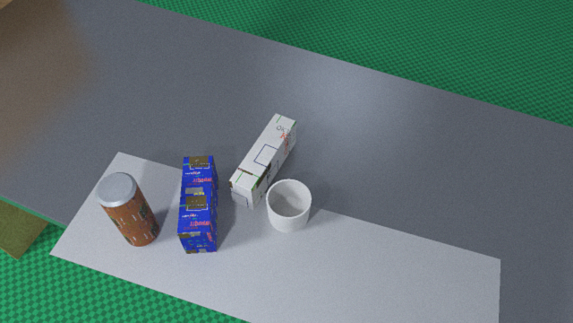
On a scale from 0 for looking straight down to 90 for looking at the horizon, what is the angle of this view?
approx. 35 degrees

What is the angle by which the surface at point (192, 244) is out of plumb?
approx. 0 degrees

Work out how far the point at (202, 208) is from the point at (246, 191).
approx. 0.07m

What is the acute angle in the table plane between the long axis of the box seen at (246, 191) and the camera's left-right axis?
approx. 63 degrees

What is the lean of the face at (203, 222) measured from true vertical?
approx. 90 degrees

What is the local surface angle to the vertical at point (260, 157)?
approx. 90 degrees

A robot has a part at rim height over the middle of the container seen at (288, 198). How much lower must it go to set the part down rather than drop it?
approx. 0.05m

